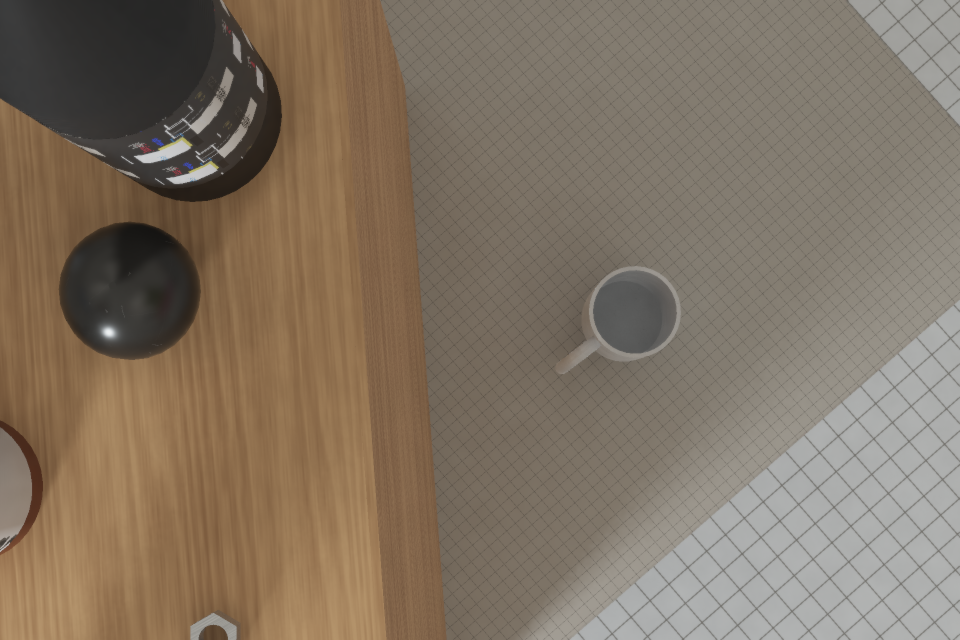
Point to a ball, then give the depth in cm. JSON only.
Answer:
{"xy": [129, 290], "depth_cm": 57.2}

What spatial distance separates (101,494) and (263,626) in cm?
8.9

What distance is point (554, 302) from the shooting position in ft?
3.853

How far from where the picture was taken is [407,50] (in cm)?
118.7

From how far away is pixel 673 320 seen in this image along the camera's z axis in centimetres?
108.9

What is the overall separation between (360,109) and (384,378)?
13.2 centimetres

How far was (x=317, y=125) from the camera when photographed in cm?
63.2

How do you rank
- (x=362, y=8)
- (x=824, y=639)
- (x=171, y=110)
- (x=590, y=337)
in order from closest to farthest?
(x=171, y=110) < (x=362, y=8) < (x=590, y=337) < (x=824, y=639)

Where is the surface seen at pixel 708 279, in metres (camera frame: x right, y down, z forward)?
(0.184, -0.033, 1.174)

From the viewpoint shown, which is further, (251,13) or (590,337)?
(590,337)

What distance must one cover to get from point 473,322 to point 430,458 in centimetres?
12.0

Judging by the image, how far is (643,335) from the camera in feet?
3.832

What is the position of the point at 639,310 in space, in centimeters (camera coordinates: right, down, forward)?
(12.8, -0.8, 116.9)

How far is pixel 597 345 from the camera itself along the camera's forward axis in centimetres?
108.7

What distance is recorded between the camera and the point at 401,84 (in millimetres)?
1128

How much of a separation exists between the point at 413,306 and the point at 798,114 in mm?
367

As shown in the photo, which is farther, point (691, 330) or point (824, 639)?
point (824, 639)

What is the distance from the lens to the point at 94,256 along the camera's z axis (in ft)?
1.891
